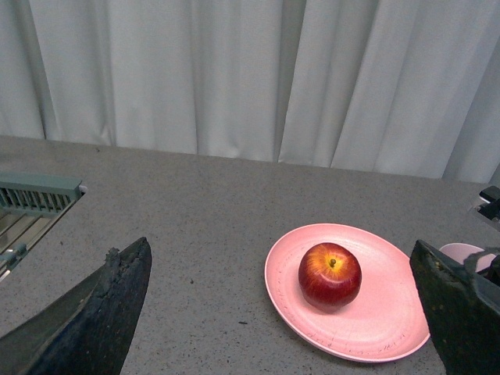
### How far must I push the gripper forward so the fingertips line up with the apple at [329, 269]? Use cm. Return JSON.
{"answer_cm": 20.4}

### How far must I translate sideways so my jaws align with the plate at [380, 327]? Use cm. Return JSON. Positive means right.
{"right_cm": 15.6}

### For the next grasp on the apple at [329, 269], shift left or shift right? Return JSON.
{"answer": "right"}

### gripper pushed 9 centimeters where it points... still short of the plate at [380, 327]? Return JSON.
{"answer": true}

